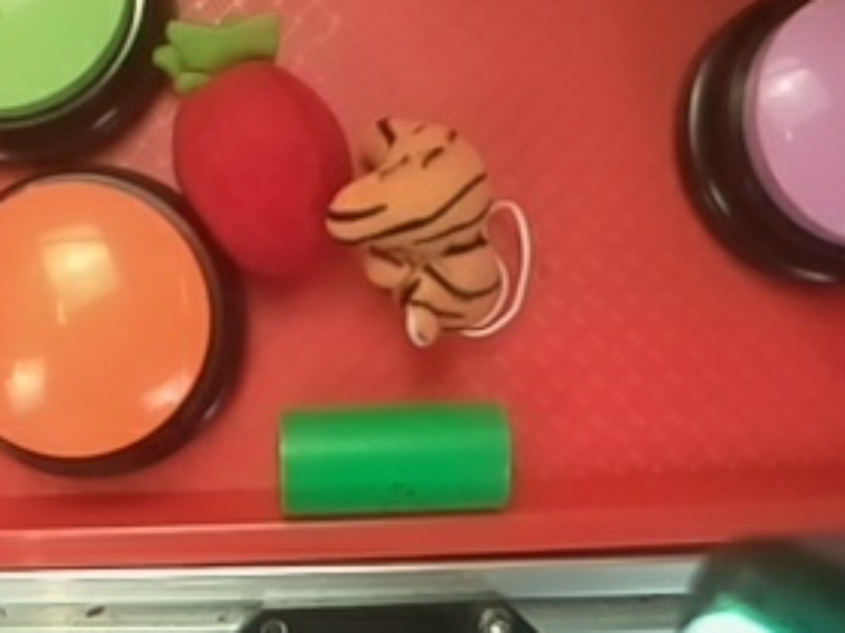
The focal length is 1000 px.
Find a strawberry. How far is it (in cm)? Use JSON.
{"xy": [255, 155], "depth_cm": 26.4}
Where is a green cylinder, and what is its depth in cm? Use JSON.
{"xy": [398, 461], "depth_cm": 27.8}
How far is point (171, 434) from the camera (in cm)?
28.1
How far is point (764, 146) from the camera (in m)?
0.27
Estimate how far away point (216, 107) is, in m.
0.27
